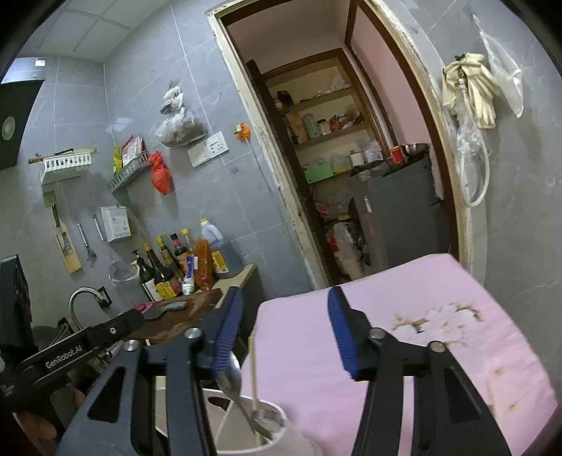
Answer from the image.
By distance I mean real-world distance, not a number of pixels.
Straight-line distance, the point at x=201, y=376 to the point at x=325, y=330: 14.2 in.
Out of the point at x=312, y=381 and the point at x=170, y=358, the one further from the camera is the point at x=312, y=381.
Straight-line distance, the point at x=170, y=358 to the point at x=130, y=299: 38.6 in.
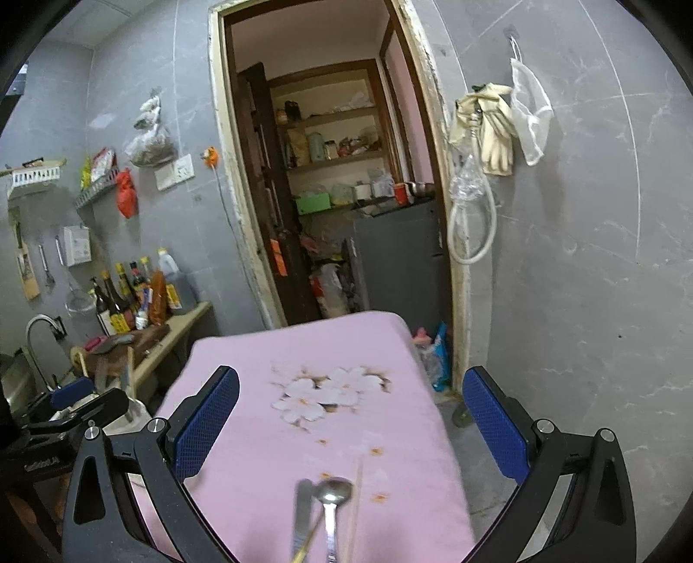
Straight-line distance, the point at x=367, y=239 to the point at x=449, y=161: 21.9 in.
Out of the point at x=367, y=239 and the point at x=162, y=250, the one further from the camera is the point at x=367, y=239.
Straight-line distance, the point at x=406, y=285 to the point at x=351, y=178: 46.7 in.
